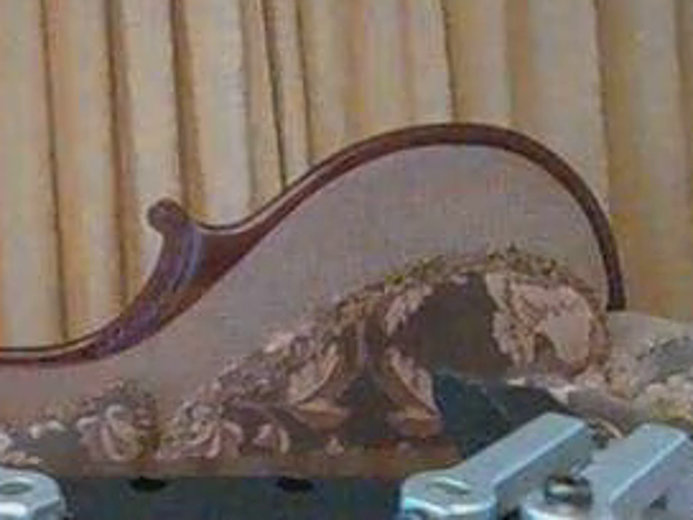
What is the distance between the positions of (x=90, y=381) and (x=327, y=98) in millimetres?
988

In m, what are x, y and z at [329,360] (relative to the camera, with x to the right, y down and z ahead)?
(-0.031, 0.157, 1.628)

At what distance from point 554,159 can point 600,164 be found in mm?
583

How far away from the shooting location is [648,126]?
2490mm

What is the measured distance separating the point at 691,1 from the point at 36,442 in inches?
71.76

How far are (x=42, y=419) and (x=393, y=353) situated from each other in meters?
0.605

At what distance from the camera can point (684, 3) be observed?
97.89 inches

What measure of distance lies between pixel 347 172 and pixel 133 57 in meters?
0.730

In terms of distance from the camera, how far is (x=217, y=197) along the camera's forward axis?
235.5 centimetres

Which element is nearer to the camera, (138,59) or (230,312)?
(230,312)

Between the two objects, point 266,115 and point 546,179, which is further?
point 266,115

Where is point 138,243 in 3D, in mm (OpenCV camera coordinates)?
(-495, -38, 2361)

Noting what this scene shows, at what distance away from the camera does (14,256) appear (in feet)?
7.695

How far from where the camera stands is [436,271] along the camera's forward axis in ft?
5.391

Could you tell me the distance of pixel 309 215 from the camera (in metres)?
1.875

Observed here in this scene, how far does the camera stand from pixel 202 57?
232.7cm

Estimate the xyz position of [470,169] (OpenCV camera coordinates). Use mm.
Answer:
(218, -168, 1882)

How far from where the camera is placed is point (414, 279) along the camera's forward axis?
5.385ft

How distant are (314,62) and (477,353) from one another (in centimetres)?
104.7

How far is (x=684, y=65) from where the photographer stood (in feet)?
8.177

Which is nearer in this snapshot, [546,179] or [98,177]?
[546,179]
